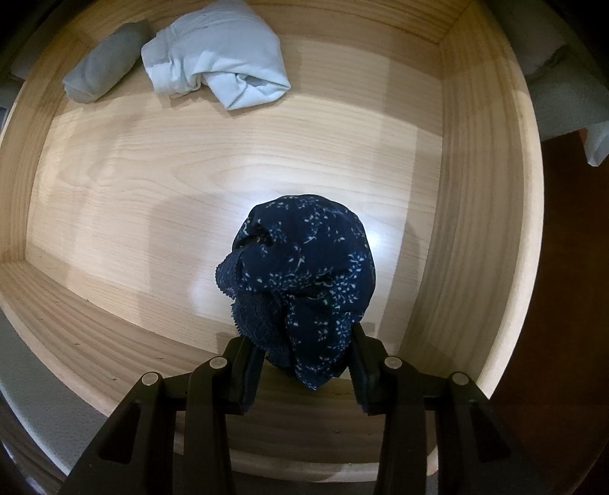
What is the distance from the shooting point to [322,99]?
0.11 metres

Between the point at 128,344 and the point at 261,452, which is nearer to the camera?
the point at 261,452

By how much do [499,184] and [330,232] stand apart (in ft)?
0.25

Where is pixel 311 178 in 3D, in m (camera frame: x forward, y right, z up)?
(0.113, 0.004, 0.040)

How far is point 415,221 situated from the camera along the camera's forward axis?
11.7cm

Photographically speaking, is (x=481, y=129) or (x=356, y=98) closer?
(x=481, y=129)

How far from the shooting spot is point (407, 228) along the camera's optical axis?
117 mm

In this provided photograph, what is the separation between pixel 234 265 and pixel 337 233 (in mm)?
35

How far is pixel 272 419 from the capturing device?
0.272 feet

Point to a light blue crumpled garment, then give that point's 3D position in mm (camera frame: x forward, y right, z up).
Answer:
(217, 65), at (80, -42, 95)

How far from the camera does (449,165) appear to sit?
0.357 ft

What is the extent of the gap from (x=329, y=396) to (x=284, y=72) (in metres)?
0.17

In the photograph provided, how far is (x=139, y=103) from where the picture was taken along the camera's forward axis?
0.340ft

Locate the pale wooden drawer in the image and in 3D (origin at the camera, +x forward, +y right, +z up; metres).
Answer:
[487,190], at (0.077, 0.082, 0.030)

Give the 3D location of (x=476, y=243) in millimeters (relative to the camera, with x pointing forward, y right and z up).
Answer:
(83, 76, 7)

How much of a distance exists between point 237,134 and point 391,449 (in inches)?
5.54

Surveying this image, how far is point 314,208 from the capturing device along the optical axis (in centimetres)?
7.5

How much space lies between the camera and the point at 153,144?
108mm
